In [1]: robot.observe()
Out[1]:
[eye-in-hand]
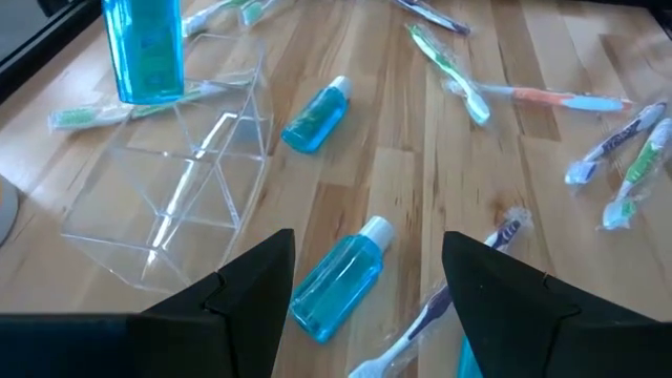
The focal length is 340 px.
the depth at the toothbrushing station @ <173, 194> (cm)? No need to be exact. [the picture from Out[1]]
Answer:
28
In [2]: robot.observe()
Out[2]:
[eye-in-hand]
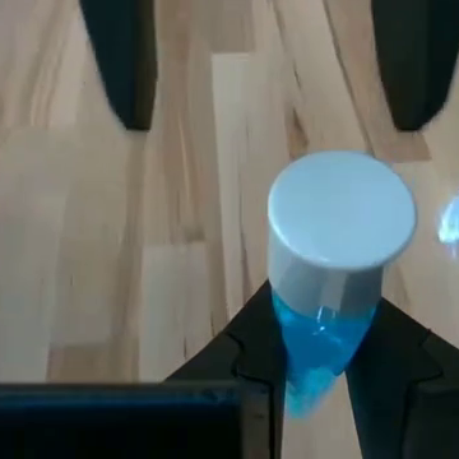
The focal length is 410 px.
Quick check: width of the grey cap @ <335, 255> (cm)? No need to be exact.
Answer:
2
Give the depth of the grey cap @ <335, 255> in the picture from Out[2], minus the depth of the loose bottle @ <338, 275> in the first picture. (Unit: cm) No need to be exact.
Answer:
-17
